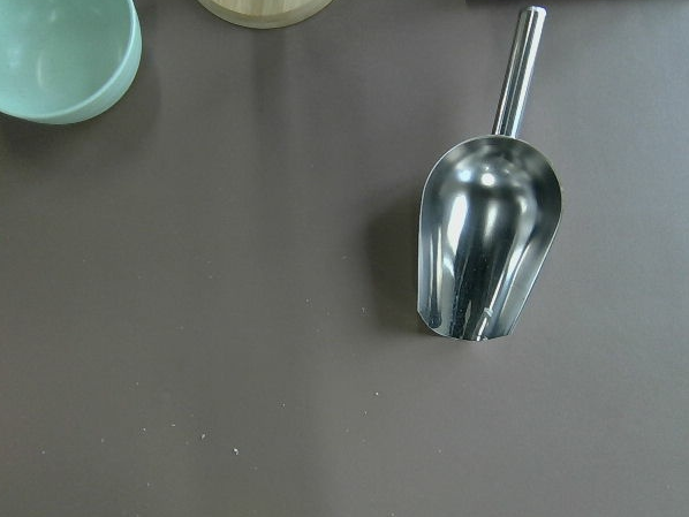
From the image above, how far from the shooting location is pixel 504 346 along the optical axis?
39.6 cm

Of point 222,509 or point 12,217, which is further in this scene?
point 12,217

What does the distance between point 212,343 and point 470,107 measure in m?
0.272

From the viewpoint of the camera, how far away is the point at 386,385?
396mm

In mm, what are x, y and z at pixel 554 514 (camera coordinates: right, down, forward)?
(150, 183, 380)

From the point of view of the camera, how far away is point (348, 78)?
427mm

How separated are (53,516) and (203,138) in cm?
30.8

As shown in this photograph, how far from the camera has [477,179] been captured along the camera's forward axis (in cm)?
38.9

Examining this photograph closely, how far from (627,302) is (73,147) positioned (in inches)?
17.61

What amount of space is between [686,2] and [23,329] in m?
0.583

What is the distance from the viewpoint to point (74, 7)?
1.381 feet

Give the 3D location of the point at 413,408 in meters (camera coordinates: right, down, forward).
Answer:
(0.051, 0.111, 0.393)

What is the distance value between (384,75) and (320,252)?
5.96 inches

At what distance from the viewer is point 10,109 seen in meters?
0.384

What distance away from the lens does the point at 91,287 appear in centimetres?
41.5

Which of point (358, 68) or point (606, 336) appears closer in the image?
point (606, 336)

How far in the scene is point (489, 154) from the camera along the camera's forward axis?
1.244ft

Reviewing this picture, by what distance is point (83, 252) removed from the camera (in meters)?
0.418

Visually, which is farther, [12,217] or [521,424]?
[12,217]

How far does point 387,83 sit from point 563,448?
1.005 feet

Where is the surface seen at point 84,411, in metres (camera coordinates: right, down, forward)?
(-0.197, 0.116, 0.403)
